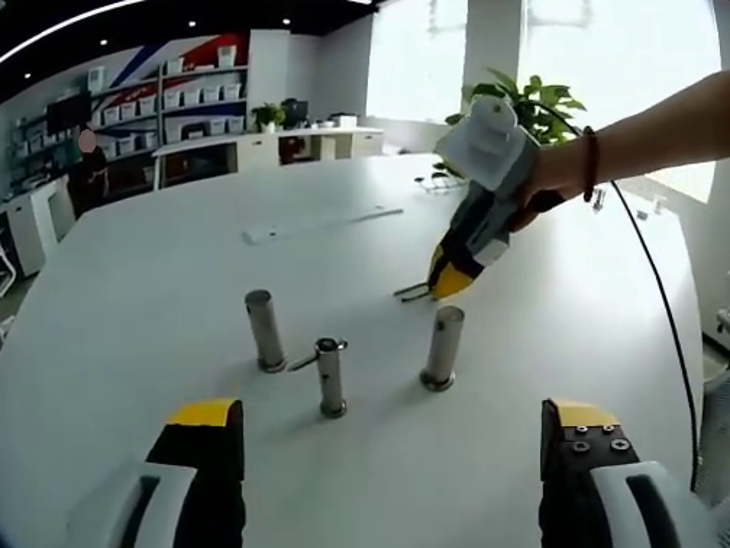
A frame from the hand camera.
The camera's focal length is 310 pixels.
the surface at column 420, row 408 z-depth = 8.1 in
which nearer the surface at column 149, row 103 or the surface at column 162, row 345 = the surface at column 162, row 345
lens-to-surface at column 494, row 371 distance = 9.2 in
